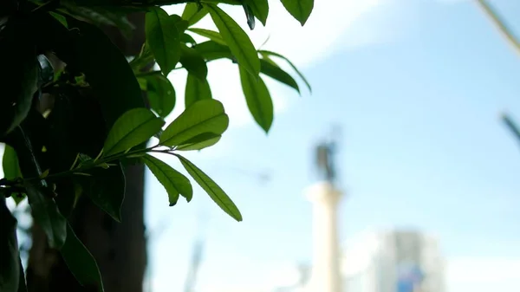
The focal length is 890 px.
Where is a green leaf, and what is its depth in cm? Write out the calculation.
Pixel: (91, 62)
Endpoints: (45, 14), (136, 107)
Apparent size = √((136 - 45)² + (107 - 14)²) = 130 px
True size ≈ 10.5 cm
Distance from the camera = focal length × true size / apparent size = 890 × 10.5 / 130 = 71.9 cm
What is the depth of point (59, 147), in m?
0.756
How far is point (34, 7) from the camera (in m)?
0.698
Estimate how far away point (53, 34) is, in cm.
70.4
